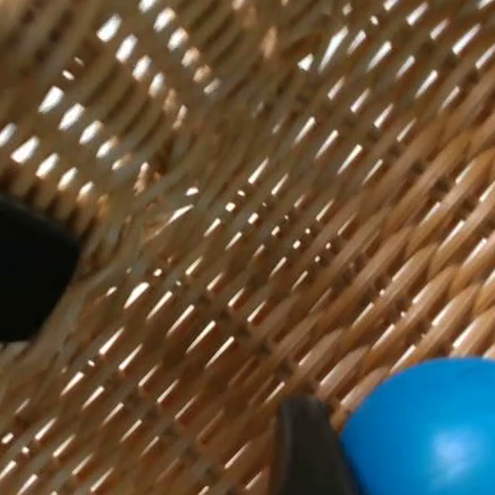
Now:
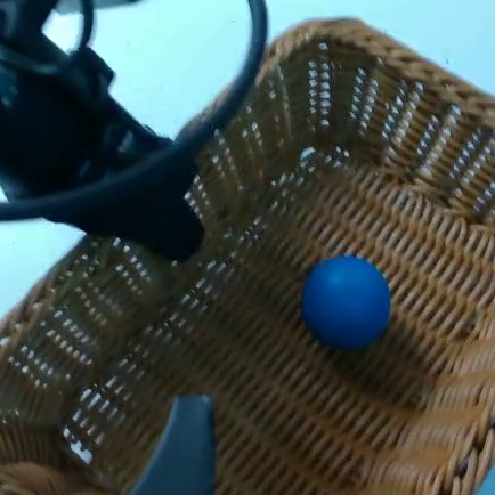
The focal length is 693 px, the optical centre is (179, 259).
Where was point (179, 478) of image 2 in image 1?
on the gripper
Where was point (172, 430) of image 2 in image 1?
on the gripper
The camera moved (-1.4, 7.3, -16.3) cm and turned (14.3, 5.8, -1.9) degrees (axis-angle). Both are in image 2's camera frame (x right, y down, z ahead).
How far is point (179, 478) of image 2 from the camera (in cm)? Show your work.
Match in image 1: it moves with the camera, so can't triangulate
Depth ≈ 8.8 cm
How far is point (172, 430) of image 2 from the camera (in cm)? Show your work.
Match in image 1: it moves with the camera, so can't triangulate
Depth ≈ 10.1 cm
